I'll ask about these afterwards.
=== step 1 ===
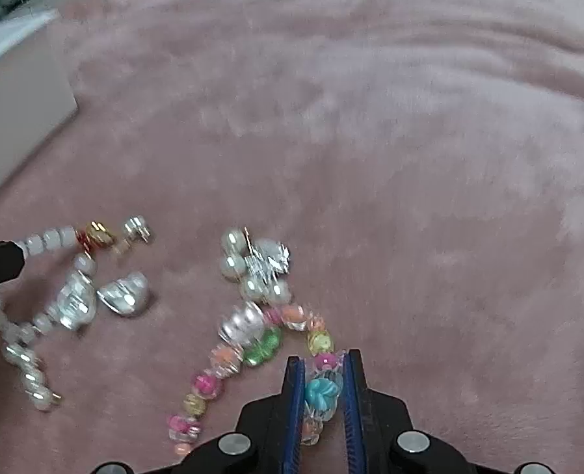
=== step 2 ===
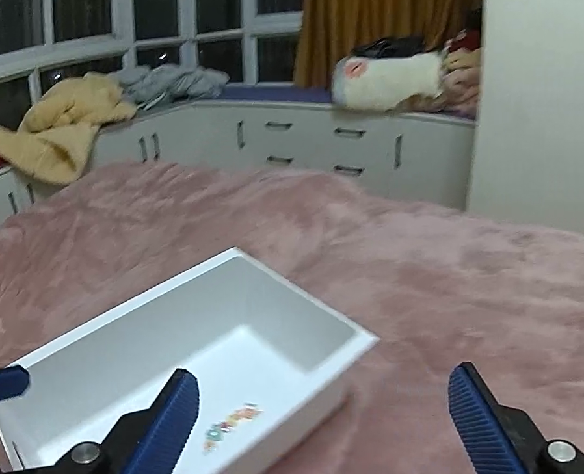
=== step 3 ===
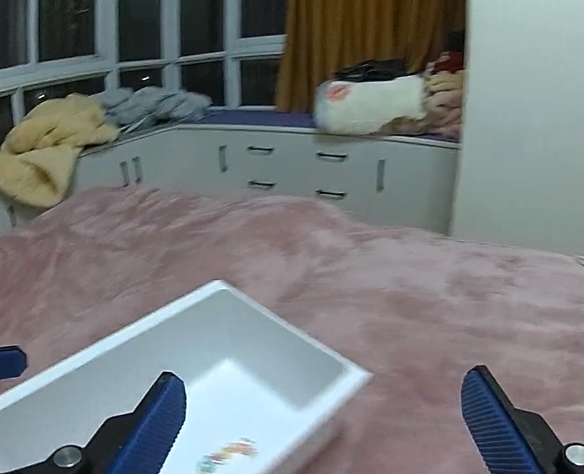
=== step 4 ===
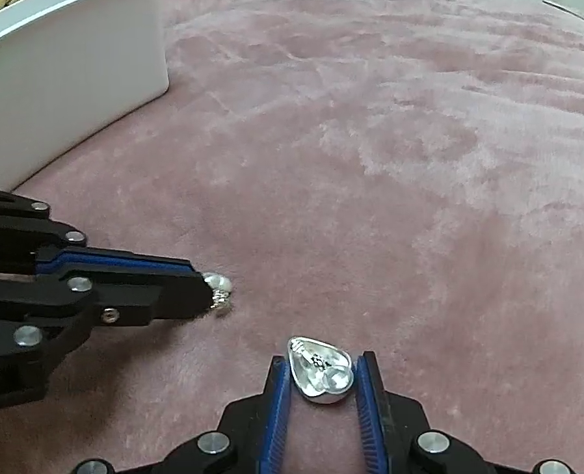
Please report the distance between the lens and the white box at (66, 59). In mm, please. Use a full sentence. The depth at the white box at (66, 59) is 202mm.
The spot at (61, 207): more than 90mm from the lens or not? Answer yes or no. yes
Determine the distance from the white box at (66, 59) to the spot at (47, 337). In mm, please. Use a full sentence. The distance of the white box at (66, 59) from the spot at (47, 337) is about 197mm.
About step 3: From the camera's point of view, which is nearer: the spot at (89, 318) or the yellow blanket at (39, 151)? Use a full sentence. In the depth comparison of the spot at (89, 318) and the yellow blanket at (39, 151), the closer one is the spot at (89, 318).
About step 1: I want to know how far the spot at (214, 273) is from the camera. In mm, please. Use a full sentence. The spot at (214, 273) appears at a camera distance of 181mm.
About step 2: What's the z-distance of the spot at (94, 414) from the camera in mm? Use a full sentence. Along the camera's viewing axis, the spot at (94, 414) is 334mm out.
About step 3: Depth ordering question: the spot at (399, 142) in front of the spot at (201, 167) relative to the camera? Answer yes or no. yes
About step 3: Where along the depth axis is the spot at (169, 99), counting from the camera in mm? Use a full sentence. The distance from the camera to the spot at (169, 99) comes out to 1938mm.
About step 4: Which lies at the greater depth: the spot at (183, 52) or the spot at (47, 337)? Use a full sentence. Of the spot at (183, 52) and the spot at (47, 337), the more distant from the viewpoint is the spot at (183, 52).
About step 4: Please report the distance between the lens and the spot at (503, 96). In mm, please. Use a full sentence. Seen from the camera, the spot at (503, 96) lies at a depth of 235mm.
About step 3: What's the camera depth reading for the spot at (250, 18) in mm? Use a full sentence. Along the camera's viewing axis, the spot at (250, 18) is 2256mm out.
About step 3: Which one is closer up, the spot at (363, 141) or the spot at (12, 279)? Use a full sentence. Checking the spot at (363, 141) against the spot at (12, 279), the one with less depth is the spot at (12, 279).
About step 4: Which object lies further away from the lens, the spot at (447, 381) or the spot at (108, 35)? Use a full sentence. Comparing the spot at (447, 381) with the spot at (108, 35), the object at greater depth is the spot at (108, 35).
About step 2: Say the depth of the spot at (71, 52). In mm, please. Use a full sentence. The spot at (71, 52) appears at a camera distance of 1842mm.
